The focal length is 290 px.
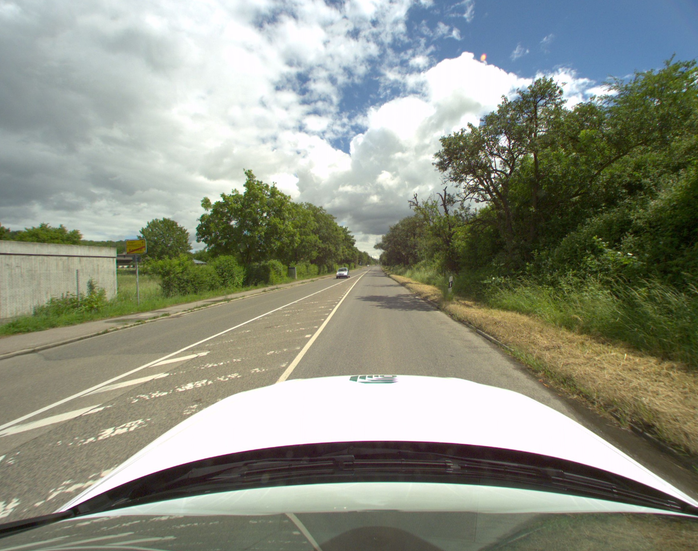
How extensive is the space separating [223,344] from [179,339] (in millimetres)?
1749

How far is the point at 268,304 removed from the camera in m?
13.2

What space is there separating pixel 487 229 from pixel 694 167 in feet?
31.3

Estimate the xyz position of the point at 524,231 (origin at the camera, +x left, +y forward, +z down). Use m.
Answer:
(-7.75, 12.15, -1.92)

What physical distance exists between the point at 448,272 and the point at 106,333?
63.5 ft

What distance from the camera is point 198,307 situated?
43.5ft

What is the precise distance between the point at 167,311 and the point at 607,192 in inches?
718

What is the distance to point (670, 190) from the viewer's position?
257 inches

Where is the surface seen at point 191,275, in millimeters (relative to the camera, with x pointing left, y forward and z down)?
(9515, 18418, -38)

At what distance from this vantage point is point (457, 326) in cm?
708

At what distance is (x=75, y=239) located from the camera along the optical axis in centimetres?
5827

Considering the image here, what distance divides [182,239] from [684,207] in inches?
3248

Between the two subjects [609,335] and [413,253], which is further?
[413,253]

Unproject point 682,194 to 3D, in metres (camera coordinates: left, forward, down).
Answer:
(-7.23, 5.70, -1.73)

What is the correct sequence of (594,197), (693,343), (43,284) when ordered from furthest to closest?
1. (43,284)
2. (594,197)
3. (693,343)

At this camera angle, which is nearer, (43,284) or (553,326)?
(553,326)

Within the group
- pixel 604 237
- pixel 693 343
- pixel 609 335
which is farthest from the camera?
pixel 604 237

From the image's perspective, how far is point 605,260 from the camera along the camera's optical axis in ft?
24.8

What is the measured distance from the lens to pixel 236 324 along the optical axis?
28.3 feet

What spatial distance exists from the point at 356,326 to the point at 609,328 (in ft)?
17.4

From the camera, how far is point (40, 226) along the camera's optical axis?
181 ft

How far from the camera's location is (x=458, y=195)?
13.6 m

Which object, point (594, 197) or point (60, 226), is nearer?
point (594, 197)
